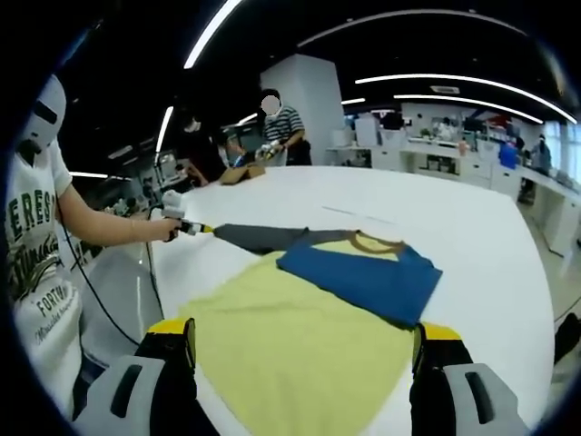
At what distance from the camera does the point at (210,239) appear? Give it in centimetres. Roughly 58.7 cm from the viewpoint.
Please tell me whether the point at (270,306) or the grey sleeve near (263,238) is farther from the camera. It's the grey sleeve near (263,238).
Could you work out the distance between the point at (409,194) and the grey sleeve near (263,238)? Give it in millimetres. The distance is about 542 mm.
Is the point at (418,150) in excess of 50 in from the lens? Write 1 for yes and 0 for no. 1
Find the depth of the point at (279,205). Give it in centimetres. Somewhere near 73.7 cm.
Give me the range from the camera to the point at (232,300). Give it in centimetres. 33.7 cm or so.
